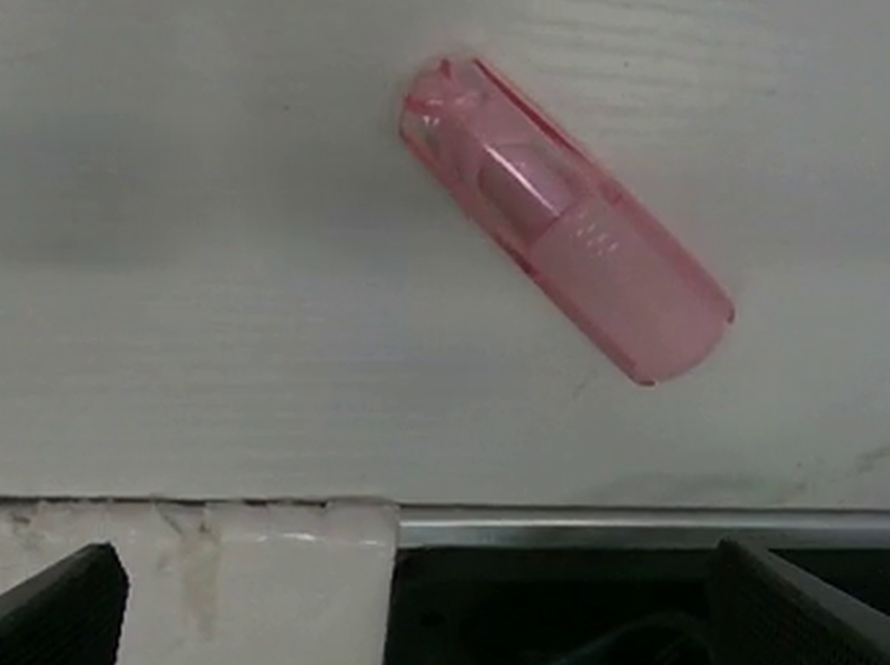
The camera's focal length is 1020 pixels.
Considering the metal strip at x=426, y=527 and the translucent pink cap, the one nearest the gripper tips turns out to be the translucent pink cap.
